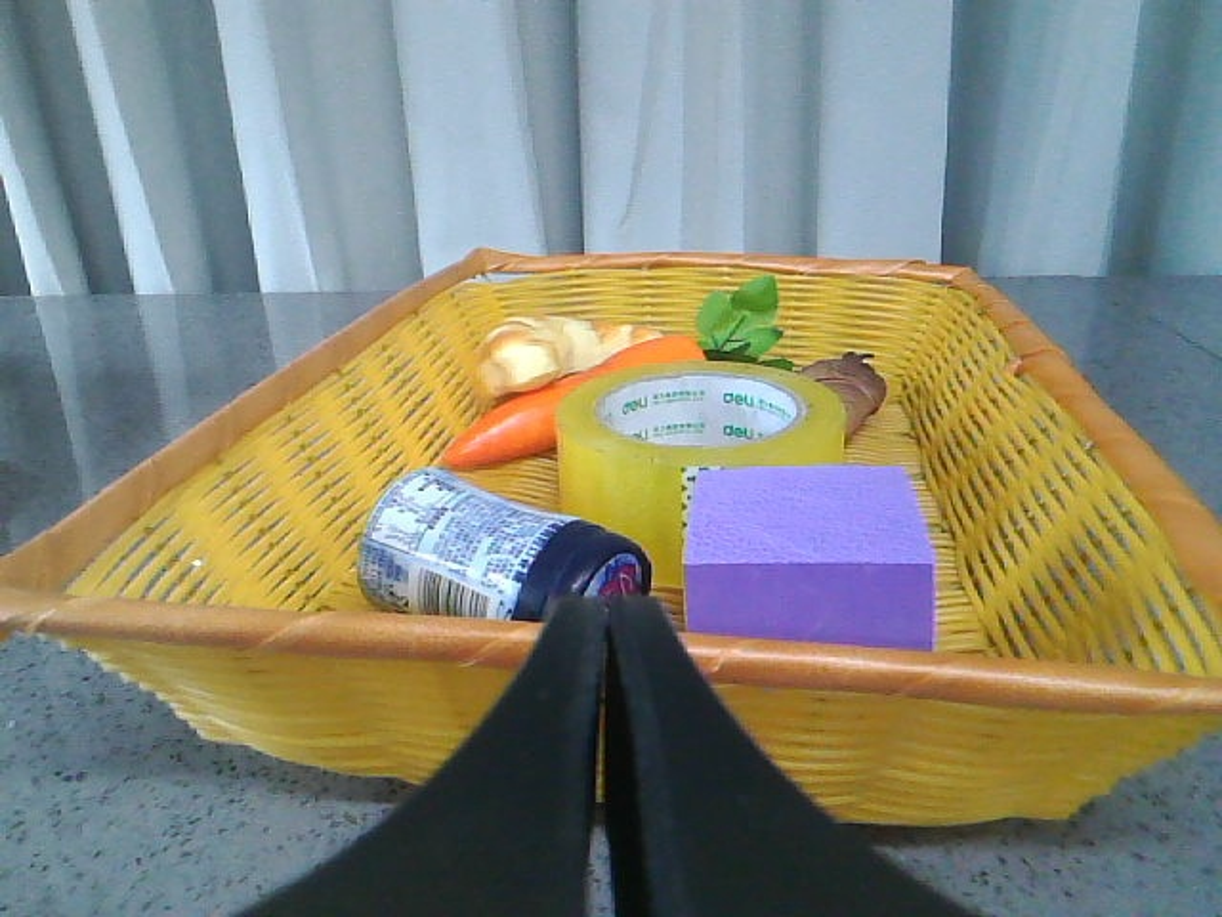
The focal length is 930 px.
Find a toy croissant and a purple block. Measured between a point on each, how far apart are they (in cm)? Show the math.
Toy croissant: pixel (537, 348), depth ≈ 43.9 cm
Purple block: pixel (812, 551), depth ≈ 22.7 cm
Gap in the image plane ≈ 11.0 cm
Depth gap = 43.9 - 22.7 = 21.2 cm
Straight-line distance = √(gap in the image plane² + depth gap²) = √(11.0² + 21.2²) = 23.9 cm
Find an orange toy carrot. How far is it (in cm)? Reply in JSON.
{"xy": [508, 430], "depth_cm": 42.0}
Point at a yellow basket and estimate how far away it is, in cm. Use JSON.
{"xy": [231, 497], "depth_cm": 30.3}
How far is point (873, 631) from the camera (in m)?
0.229
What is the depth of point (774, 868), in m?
0.061
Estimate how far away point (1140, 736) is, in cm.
19.4
